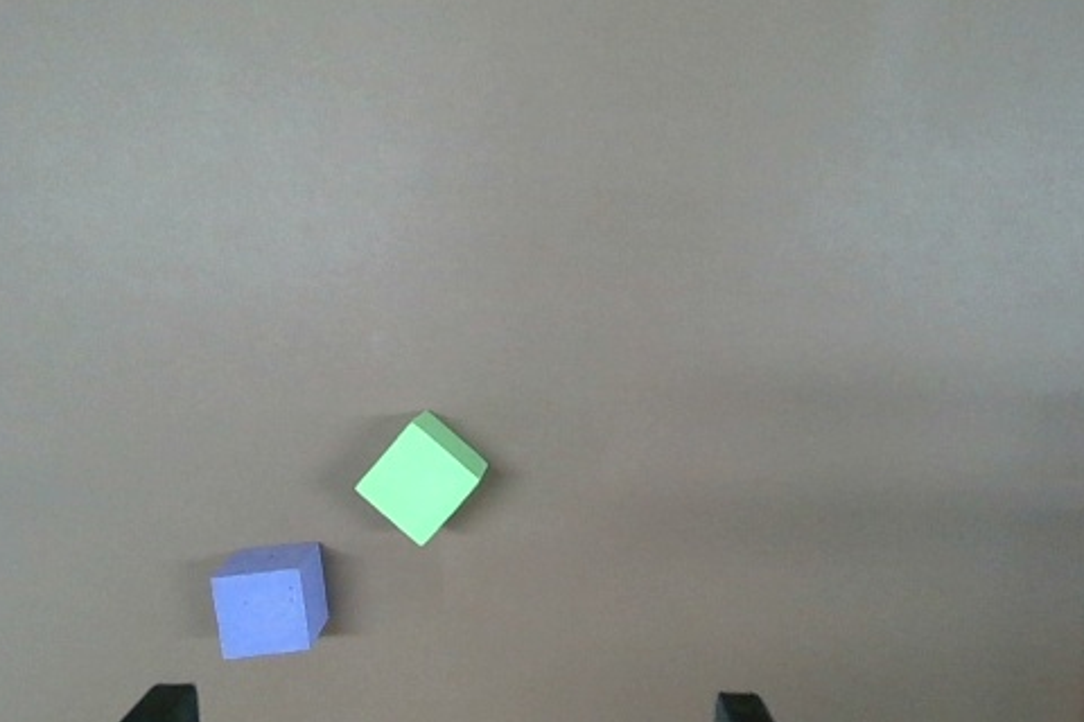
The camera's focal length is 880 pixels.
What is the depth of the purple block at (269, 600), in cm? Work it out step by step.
Actual size ≈ 7.3 cm
Endpoints: (216, 605), (324, 595)
Size in pixels = √((324 - 216)² + (605 - 595)²) = 108 px
Distance = focal length × actual size / size in pixels = 880 × 7.3 / 108 = 59.5 cm
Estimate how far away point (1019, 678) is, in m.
0.658
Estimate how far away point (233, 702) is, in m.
0.671
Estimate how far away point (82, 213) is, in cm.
61.4
